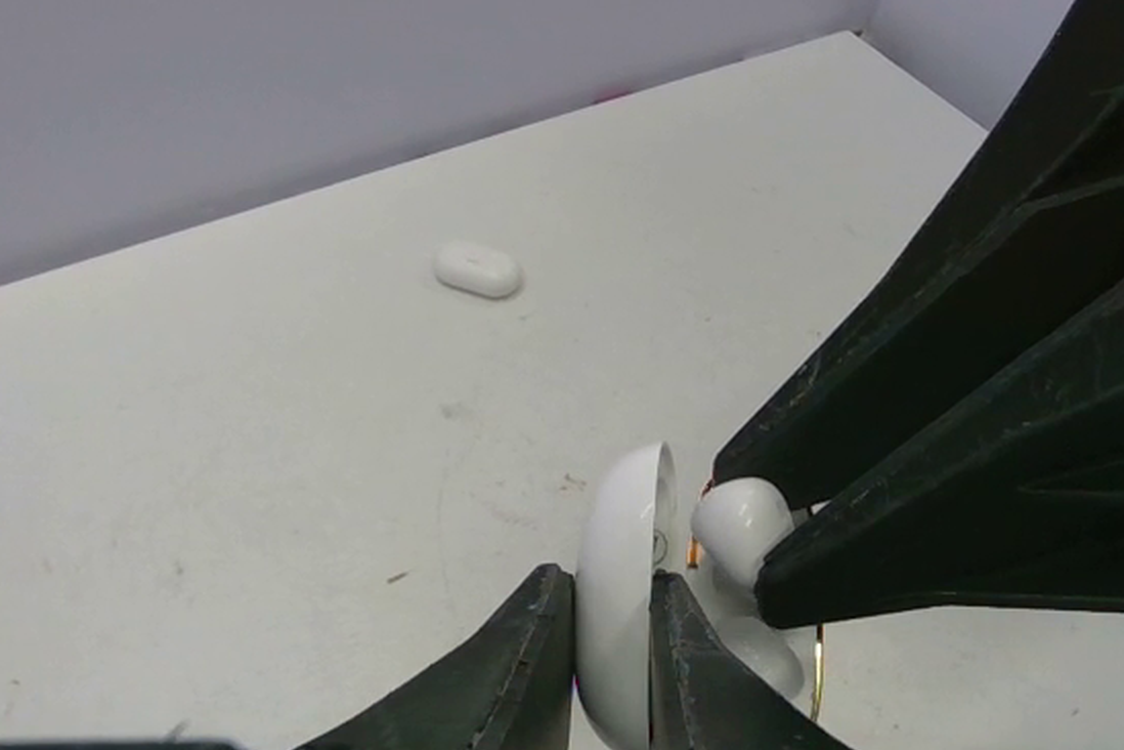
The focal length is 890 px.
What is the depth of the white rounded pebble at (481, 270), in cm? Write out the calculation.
True size ≈ 6.8 cm
Edge pixels: (434, 257), (521, 282)
Size in the image = sqrt((521 - 434)^2 + (282 - 257)^2) = 91 px
Distance from the camera = focal length * true size / size in the image = 890 * 6.8 / 91 = 66.5 cm
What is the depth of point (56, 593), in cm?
49.7
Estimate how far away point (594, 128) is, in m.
0.800
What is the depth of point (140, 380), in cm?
58.7
